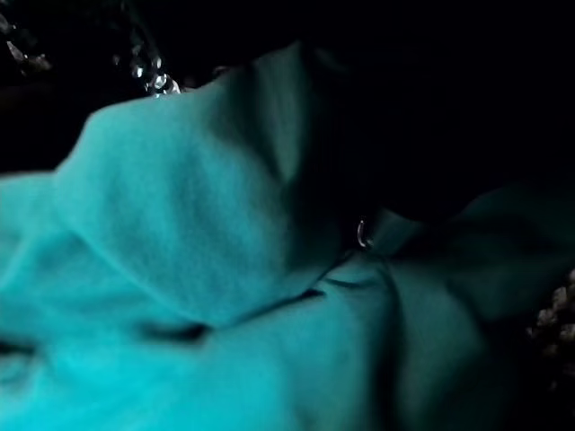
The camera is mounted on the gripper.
lens-to-point (301, 49) distance ... 5.7 centimetres
